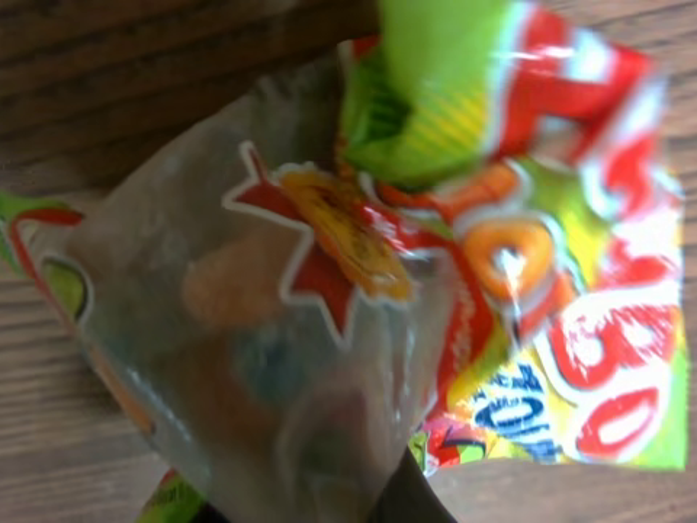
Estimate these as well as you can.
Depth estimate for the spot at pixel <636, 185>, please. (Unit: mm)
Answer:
around 76 millimeters
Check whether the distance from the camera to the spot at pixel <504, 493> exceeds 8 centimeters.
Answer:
yes
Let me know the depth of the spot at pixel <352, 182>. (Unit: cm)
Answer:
around 8.0 centimeters
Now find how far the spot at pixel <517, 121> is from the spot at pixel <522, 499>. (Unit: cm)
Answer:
around 15.7 centimeters
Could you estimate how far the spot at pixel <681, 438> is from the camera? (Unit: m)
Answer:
around 0.116 meters
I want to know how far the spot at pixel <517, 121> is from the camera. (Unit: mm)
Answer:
around 68 millimeters
